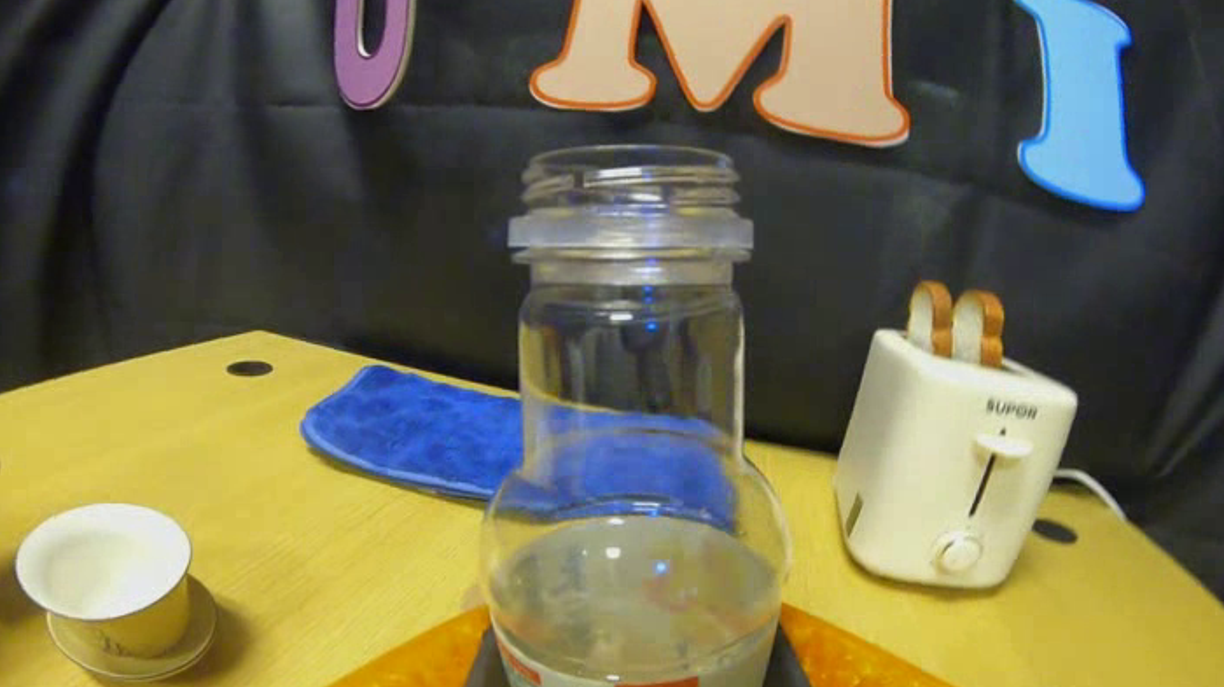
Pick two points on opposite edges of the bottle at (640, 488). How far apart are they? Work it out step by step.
True size ~ 4.8 cm
Opposite edges: (506, 481), (773, 495)
Apparent size = sqrt((773 - 506)**2 + (495 - 481)**2) = 267 px
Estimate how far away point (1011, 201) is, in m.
0.408
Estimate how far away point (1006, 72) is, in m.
0.372
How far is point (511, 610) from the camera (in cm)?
8.8
